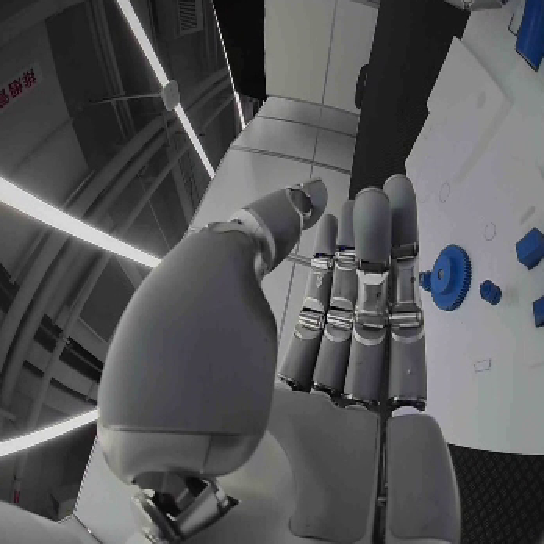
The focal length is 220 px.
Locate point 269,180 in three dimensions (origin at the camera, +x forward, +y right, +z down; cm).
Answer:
(175.6, -2.0, -63.4)

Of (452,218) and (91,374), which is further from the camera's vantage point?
(91,374)

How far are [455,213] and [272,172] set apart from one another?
68.70 inches

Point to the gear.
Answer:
(449, 271)

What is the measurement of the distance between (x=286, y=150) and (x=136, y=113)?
200.2cm

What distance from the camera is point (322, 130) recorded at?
2.047 meters

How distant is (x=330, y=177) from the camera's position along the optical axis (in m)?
1.749

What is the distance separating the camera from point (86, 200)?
1.384 metres

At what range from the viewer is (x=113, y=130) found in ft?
6.179

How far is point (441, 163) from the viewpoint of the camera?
0.722 ft

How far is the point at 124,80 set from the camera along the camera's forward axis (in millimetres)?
1842

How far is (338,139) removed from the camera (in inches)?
77.57

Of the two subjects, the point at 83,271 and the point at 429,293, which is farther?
the point at 83,271

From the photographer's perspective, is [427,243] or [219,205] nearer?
[427,243]

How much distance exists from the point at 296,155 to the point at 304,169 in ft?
0.628

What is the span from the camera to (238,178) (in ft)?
5.840

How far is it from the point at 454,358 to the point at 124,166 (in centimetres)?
259.8

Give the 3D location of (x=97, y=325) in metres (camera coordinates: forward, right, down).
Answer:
(1.865, -1.952, 0.498)
